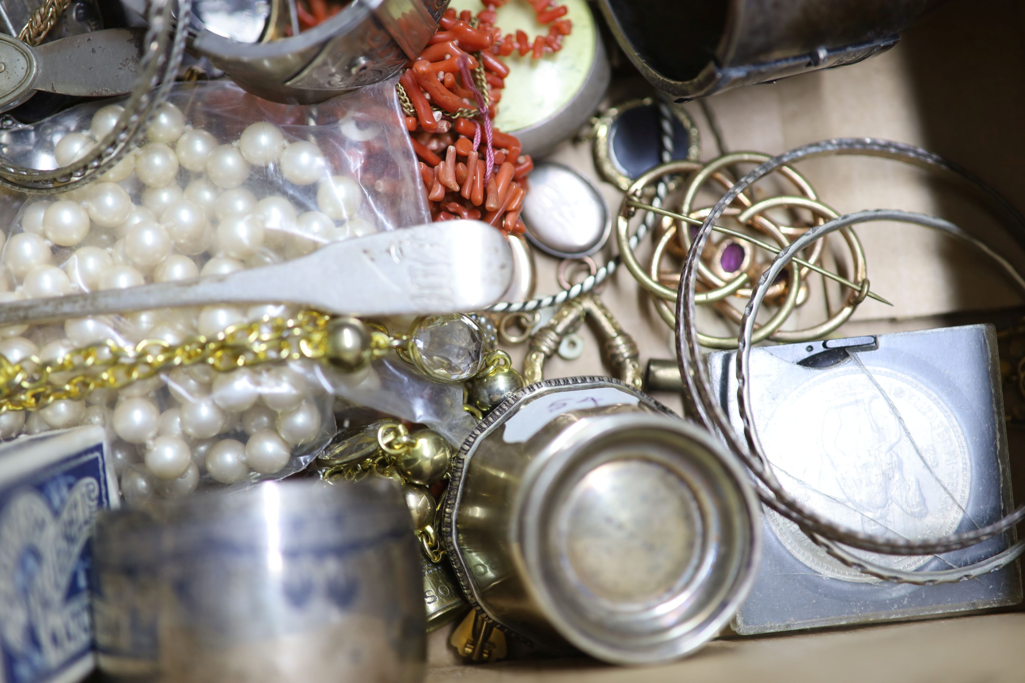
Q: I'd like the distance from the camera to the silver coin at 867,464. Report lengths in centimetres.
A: 17.7
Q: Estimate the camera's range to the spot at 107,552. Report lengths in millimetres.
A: 136
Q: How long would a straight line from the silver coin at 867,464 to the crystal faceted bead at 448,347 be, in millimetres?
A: 77
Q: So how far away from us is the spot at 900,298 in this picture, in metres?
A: 0.201
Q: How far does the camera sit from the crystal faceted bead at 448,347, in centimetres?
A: 17.0
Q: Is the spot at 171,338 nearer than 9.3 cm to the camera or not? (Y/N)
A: N
